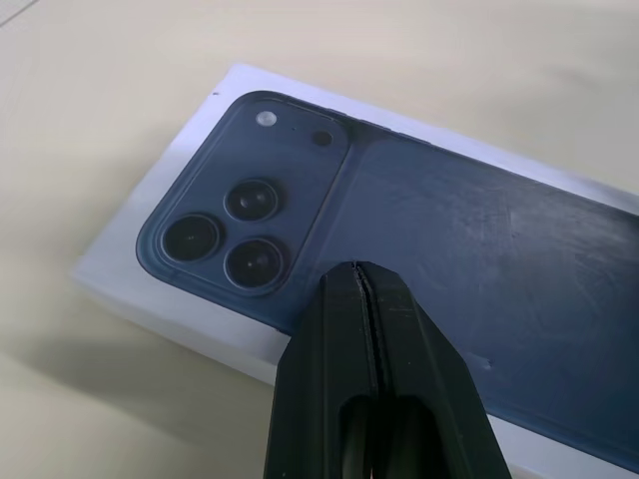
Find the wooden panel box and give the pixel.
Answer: Wooden panel box not found
